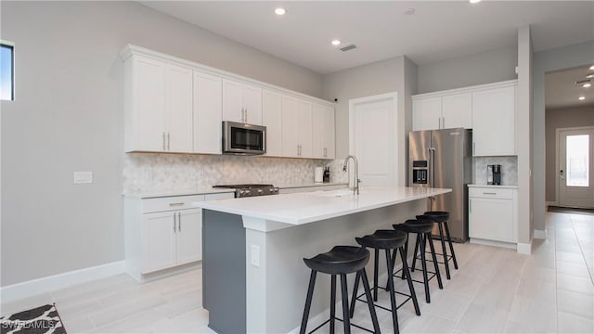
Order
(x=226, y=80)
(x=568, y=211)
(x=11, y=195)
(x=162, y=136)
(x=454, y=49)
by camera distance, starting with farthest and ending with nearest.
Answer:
1. (x=568, y=211)
2. (x=454, y=49)
3. (x=226, y=80)
4. (x=162, y=136)
5. (x=11, y=195)

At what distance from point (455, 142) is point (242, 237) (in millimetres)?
3904

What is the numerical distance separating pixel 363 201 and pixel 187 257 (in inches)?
83.9

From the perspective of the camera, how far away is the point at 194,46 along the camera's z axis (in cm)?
407

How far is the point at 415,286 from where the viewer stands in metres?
2.95

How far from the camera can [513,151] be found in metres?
4.47

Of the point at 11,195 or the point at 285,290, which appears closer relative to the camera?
the point at 285,290

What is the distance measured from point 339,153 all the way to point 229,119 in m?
2.60

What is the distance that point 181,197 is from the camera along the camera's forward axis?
3.29 meters

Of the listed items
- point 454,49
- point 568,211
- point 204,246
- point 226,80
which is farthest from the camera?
point 568,211

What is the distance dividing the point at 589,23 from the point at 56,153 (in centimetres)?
635

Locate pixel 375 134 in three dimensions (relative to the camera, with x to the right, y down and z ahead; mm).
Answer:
(1417, -595, 5543)

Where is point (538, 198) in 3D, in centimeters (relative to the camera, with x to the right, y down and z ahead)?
(389, 50, 494)

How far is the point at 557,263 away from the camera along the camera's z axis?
3621mm

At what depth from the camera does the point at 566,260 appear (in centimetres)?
375

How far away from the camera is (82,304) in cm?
256

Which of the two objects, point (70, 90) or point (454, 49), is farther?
point (454, 49)

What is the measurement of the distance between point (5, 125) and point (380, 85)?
16.2ft

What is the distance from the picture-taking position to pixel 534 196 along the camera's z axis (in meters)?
4.98

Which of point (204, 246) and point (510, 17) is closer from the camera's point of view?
point (204, 246)

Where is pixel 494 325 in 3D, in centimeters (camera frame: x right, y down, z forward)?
(142, 114, 222)

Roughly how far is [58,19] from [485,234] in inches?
230

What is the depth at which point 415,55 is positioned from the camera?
16.7ft
